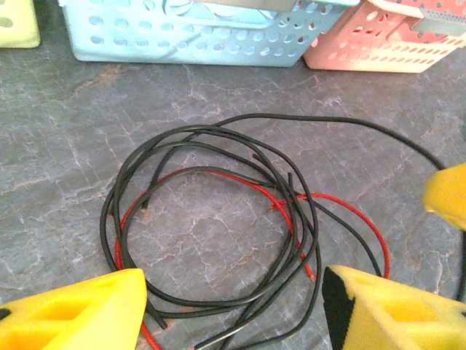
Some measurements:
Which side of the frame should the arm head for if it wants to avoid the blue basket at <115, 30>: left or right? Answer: Right
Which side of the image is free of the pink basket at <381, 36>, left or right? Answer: Left
